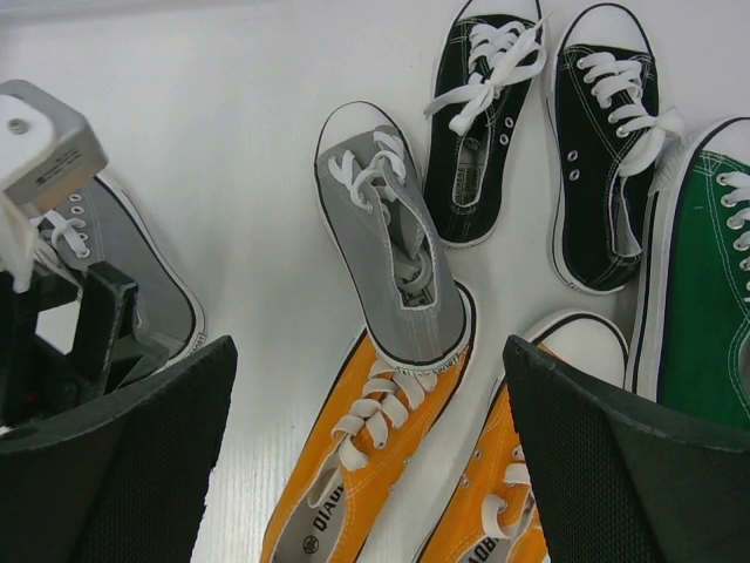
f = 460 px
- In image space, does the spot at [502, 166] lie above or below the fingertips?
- Above.
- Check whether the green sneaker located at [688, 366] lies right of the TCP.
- yes
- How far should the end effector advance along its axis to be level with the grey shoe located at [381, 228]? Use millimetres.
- About 141 millimetres.
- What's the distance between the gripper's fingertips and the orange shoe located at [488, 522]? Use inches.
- About 7.0 inches.
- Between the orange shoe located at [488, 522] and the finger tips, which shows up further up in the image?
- The finger tips.
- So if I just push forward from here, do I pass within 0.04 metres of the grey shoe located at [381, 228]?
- no
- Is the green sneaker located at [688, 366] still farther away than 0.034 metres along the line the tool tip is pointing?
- yes
